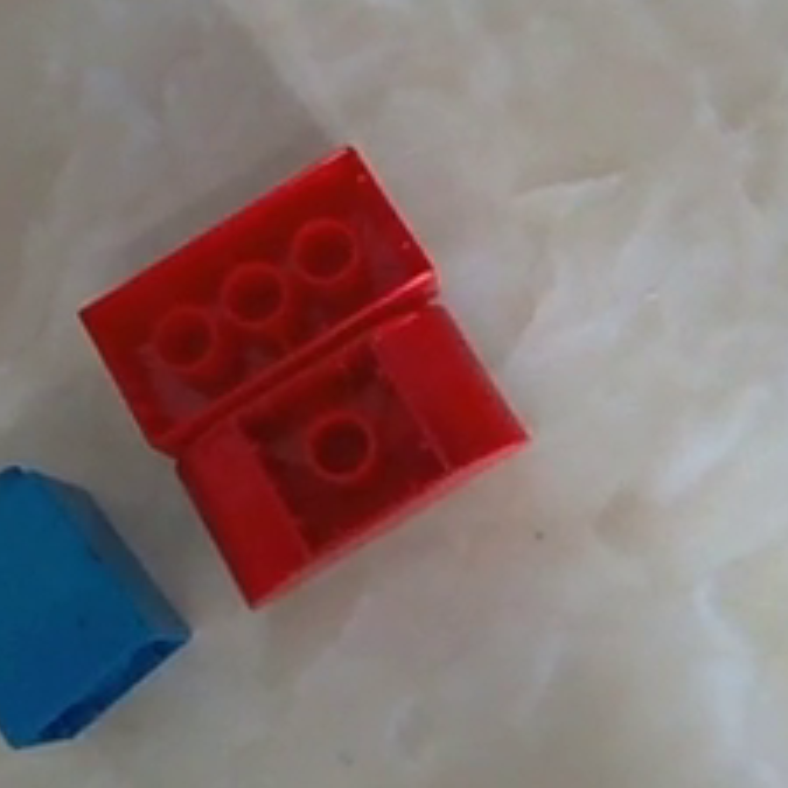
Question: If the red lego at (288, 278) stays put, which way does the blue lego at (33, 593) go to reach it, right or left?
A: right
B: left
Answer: A

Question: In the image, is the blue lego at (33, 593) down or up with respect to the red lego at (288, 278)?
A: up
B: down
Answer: B

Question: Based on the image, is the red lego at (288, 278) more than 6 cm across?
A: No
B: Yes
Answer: A

